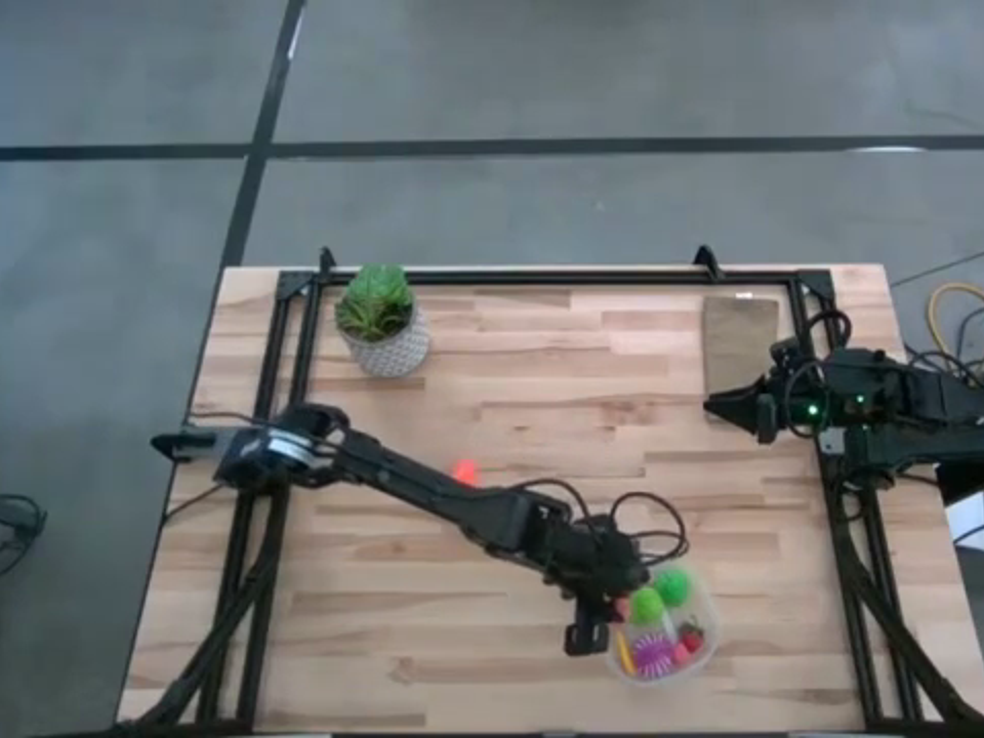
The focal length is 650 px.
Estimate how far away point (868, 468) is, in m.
0.900
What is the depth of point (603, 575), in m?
0.697
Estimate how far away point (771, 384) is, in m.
0.868
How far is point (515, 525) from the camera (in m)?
0.715
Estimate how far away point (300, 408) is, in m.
0.728
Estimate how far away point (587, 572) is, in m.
0.700
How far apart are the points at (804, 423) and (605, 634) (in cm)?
35.3
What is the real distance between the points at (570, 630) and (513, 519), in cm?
17.1
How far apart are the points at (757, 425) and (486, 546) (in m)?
0.342
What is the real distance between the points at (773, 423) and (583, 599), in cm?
31.3
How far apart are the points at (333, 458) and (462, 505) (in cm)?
14.5
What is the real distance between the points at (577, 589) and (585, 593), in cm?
1.4
